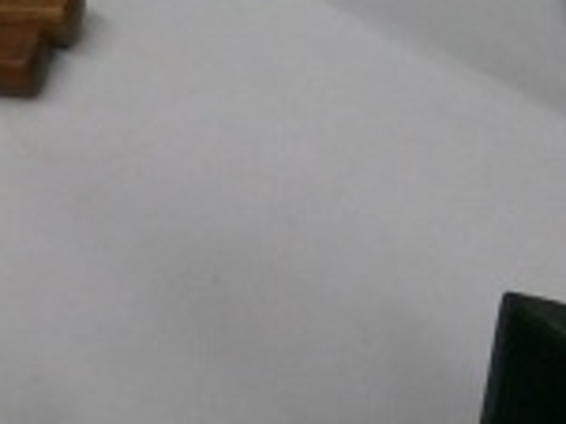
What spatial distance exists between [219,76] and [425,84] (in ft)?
0.149

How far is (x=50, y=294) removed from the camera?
14.9 cm

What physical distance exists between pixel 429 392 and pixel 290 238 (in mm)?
39

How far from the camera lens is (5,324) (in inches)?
5.65

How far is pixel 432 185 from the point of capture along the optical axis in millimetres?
174

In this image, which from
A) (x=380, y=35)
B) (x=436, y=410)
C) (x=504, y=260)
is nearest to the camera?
(x=436, y=410)

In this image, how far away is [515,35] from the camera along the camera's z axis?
20.5 cm

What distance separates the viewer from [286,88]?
189 millimetres

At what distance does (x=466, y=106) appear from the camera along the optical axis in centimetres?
18.9

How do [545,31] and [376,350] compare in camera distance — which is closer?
[376,350]

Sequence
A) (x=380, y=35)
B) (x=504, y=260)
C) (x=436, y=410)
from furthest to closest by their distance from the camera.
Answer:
(x=380, y=35) → (x=504, y=260) → (x=436, y=410)

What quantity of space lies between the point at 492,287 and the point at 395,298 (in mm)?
18

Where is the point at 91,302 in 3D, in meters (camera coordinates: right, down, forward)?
(-0.036, 0.017, 0.149)

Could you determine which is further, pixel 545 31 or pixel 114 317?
pixel 545 31

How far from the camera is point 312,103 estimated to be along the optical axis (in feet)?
0.613

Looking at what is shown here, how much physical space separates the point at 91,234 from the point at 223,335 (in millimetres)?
34

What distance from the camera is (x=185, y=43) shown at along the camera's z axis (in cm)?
19.7

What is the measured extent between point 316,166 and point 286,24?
47 mm

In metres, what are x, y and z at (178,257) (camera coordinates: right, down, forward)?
(-0.020, 0.009, 0.157)

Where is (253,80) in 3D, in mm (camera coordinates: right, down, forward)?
(-8, -30, 190)

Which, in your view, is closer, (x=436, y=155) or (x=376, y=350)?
(x=376, y=350)

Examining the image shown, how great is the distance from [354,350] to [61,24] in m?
0.100

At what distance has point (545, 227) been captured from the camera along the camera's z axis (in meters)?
0.169
